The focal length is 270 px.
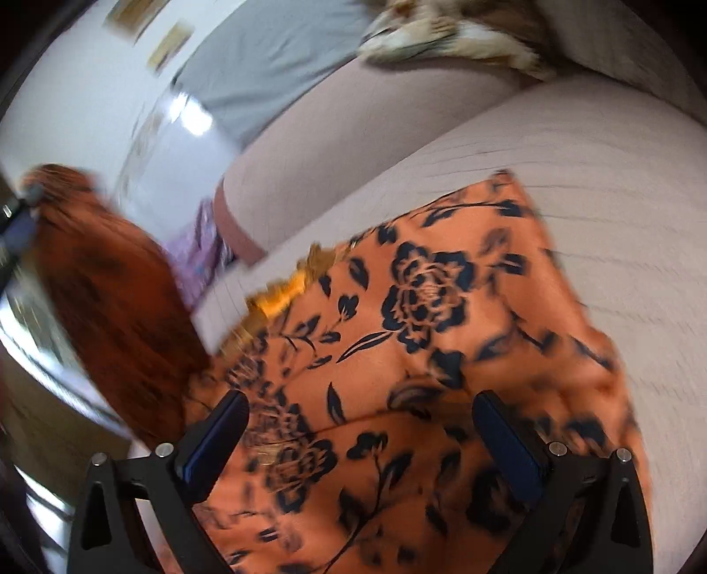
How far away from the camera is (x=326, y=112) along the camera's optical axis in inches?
15.41

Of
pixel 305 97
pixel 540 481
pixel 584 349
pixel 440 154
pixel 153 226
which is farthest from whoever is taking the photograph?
pixel 153 226

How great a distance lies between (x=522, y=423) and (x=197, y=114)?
93.3 cm

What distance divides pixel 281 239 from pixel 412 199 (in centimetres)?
33.6

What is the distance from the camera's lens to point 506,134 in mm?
225

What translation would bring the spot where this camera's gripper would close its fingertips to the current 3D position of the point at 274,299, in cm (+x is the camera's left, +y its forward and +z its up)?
(10.0, 18.0, 4.8)

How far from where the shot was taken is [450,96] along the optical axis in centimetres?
33.0

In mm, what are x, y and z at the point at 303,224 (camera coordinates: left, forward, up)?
(105, 500, 162)

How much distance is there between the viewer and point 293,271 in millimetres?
340

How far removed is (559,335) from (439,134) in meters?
0.413

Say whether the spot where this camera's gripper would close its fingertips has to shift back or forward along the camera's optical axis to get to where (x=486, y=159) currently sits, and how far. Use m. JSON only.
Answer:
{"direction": "forward", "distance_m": 0.090}

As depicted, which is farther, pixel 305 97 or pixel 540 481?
pixel 305 97

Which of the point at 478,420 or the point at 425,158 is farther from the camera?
the point at 425,158

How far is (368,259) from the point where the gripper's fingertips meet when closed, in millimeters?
102

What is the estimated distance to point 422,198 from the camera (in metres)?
0.250

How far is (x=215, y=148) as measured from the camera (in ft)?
2.042

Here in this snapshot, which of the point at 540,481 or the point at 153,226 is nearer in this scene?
the point at 540,481

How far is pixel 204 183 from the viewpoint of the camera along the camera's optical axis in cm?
69.1

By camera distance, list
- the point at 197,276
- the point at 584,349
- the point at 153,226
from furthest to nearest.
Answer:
1. the point at 153,226
2. the point at 197,276
3. the point at 584,349

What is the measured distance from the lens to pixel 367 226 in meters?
0.286

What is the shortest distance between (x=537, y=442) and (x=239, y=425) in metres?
0.104

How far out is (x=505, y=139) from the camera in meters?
0.218

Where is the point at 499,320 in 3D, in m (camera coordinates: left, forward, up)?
(-0.069, 0.120, -0.006)

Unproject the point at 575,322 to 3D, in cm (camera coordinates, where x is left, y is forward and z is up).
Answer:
(-9.6, 9.1, -0.6)

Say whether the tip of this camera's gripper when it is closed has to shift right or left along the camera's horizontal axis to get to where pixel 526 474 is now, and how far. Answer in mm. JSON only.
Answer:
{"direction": "right", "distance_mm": 48}

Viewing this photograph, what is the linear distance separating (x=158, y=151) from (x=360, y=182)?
0.729 metres

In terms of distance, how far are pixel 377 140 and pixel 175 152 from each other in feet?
2.229
